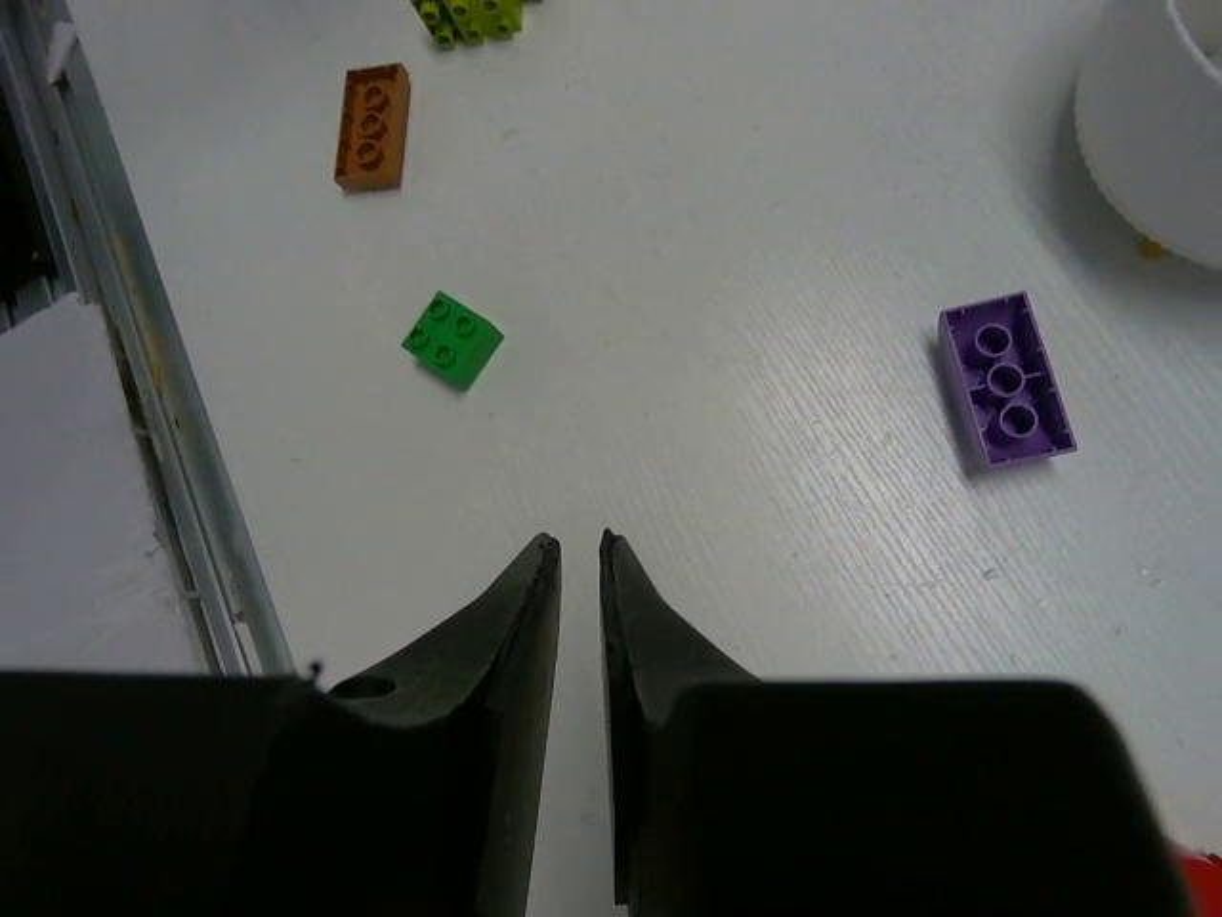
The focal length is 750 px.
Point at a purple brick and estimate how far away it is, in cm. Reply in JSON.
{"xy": [995, 358], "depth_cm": 28.2}
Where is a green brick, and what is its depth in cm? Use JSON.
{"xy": [451, 339], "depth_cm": 33.8}
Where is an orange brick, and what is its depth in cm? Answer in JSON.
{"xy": [375, 90], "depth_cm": 38.4}
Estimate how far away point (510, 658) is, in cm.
8.7
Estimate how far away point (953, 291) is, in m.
0.309
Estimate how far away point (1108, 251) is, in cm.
29.9
